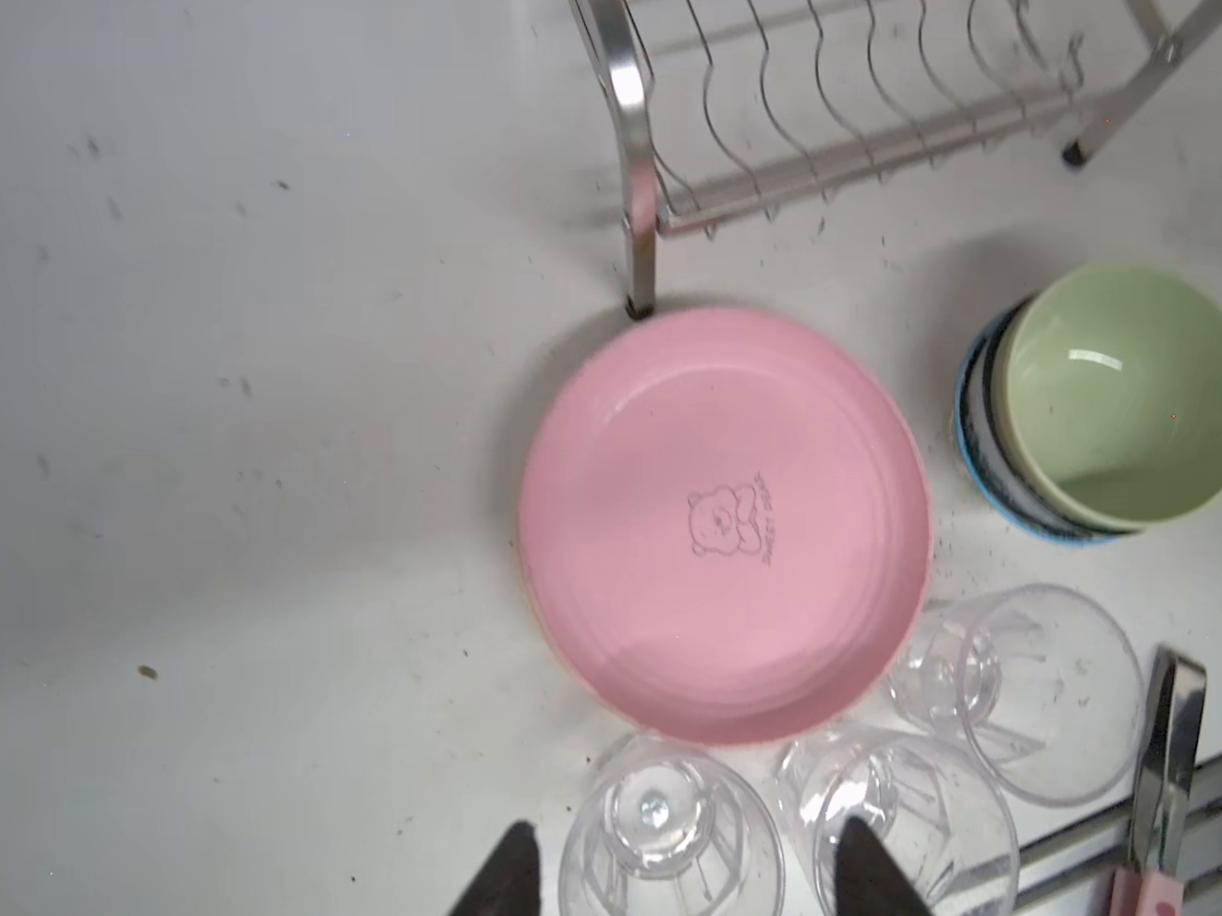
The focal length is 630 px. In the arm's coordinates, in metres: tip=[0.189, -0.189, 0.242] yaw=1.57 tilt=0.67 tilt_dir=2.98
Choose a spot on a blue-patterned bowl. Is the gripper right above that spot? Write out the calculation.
Blue-patterned bowl: at (977, 431)
Where the gripper would land: (623, 696)
Error right in the picture: about 0.167 m
Error up in the picture: about 0.115 m
Picture right, in the arm's axes = (cos(yaw), sin(yaw)) = (cos(1.57), sin(1.57)) = (0.001, 1.000)
Picture up, in the arm's axes = (-sin(yaw), cos(yaw)) = (-1.000, 0.001)
Move = error right * picture right + error up * picture up = 0.167 * (0.001, 1.000) + 0.115 * (-1.000, 0.001) = (-0.115, 0.167) m
Target = tip + move = (0.189, -0.189) + (-0.115, 0.167) = (0.074, -0.022) m
Distance to move = sqrt((-0.115)^2 + 0.167^2) = 0.203 m
Lined up (within 0.02 m)? 0.203 >= 0.02, so no
